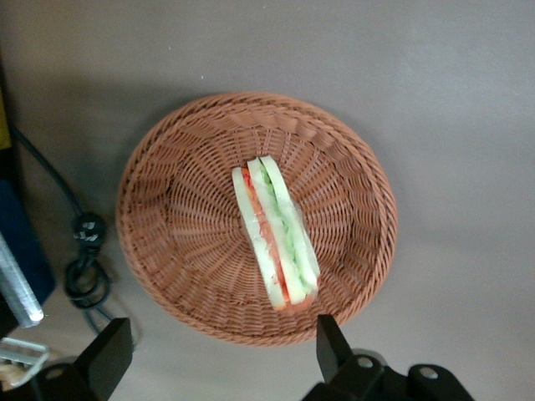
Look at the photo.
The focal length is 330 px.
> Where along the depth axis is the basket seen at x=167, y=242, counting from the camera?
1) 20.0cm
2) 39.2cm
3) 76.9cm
2)
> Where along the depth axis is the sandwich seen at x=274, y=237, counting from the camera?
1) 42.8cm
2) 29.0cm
2)
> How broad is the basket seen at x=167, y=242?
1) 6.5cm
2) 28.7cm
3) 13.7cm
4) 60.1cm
2)
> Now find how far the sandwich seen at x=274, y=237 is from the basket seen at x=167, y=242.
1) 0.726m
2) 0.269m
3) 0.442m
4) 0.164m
4)
